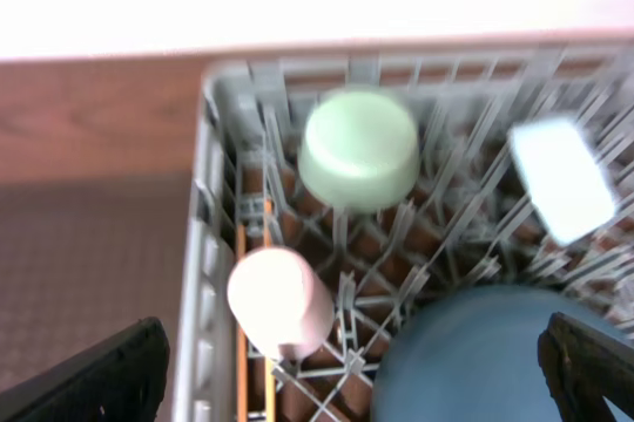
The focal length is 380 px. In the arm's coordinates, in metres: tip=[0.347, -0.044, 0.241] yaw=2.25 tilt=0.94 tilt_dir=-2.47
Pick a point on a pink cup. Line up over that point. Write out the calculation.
Pink cup: pixel (278, 294)
Going straight down, the gripper lands at: (343, 398)
Error right in the image ≈ -0.044 m
Error up in the image ≈ 0.056 m
Image right, in the arm's axes = (cos(yaw), sin(yaw)) = (cos(2.25), sin(2.25)) = (-0.628, 0.778)
Image up, in the arm's axes = (-sin(yaw), cos(yaw)) = (-0.778, -0.628)
Move = error right * image right + error up * image up = -0.044 * (-0.628, 0.778) + 0.056 * (-0.778, -0.628) = (-0.016, -0.069) m
Target = tip + move = (0.347, -0.044) + (-0.016, -0.069) = (0.331, -0.113) m
Distance to move = sqrt((-0.016)^2 + (-0.069)^2) = 0.071 m
Lined up before the move (within 0.02 m)? 0.071 >= 0.02, so no
